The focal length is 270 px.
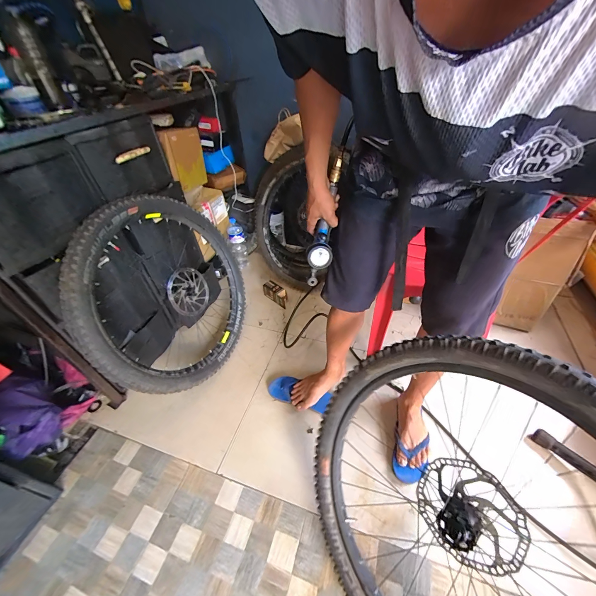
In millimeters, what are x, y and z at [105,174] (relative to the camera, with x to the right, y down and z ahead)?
(-602, -387, 842)

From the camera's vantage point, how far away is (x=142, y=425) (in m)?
0.962

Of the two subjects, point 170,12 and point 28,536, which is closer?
point 28,536

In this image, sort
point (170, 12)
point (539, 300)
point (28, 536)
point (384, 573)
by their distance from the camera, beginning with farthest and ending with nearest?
point (170, 12), point (539, 300), point (28, 536), point (384, 573)

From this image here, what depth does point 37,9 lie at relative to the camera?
878mm

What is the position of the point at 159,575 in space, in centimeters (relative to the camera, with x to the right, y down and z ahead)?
(-35.2, 70.7, 68.5)

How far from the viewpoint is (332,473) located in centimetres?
69.6

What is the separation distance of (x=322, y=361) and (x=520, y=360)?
28.86 inches

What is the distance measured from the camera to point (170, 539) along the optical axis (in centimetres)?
73.8

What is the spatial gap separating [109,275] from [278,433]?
77.5cm

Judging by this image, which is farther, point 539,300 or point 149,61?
point 149,61

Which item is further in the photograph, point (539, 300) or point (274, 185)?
point (274, 185)

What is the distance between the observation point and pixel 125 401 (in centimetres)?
103.9

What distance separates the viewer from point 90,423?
99.4 centimetres

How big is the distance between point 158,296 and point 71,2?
3.516 ft

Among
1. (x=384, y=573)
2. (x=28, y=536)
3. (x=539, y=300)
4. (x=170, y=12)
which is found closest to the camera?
(x=384, y=573)

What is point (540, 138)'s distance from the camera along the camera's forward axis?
0.223 m

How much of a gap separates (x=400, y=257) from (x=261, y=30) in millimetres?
1491

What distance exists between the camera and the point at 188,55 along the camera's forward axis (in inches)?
48.59

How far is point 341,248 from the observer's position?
62.8 centimetres

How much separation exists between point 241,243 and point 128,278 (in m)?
0.732

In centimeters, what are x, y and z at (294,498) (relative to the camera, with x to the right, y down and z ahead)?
(-1.0, 59.3, 79.3)

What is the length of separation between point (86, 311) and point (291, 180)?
1164 millimetres
